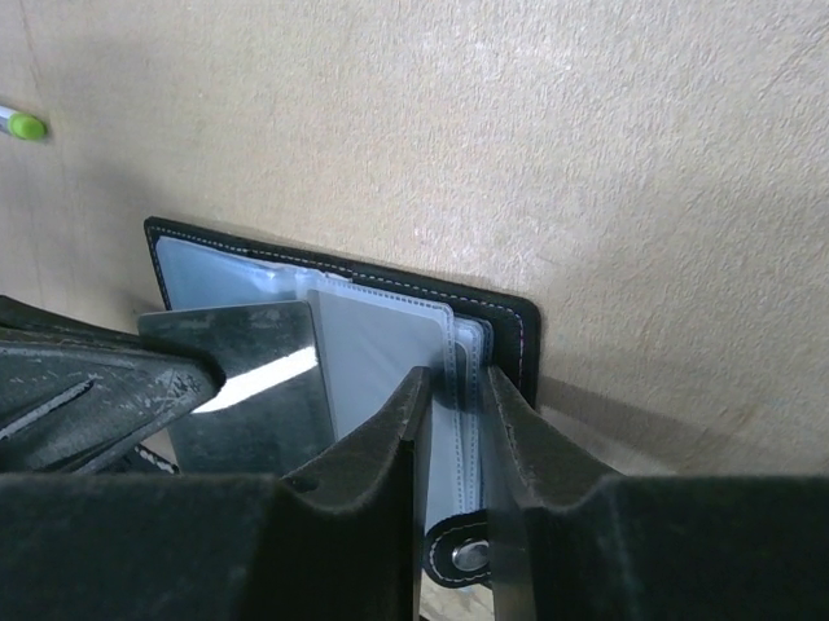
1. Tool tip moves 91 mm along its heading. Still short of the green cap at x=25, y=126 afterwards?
Yes.
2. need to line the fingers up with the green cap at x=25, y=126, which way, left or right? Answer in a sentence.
To grasp the green cap at x=25, y=126, the jaws have to slide left.
